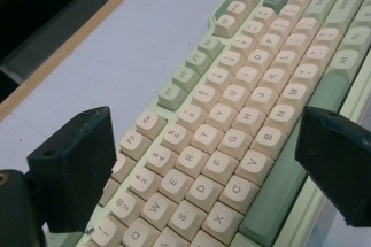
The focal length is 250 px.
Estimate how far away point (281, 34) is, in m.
0.197
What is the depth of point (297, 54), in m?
0.181
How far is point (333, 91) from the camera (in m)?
0.155
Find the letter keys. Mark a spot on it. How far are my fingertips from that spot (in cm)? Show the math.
Where the fingertips would meet: pixel (204, 127), depth: about 10.8 cm
Letter keys: pixel (219, 155), depth: about 15.5 cm
Ahead = object depth - fingertip depth = 15.5 - 10.8 = 4.7 cm
Right of the fingertips: about 1.2 cm
Down from the fingertips: about 1.5 cm
Total distance = sqrt(ahead^2 + right^2 + down^2) = sqrt(4.7^2 + 1.2^2 + 1.5^2) = 5.1 cm
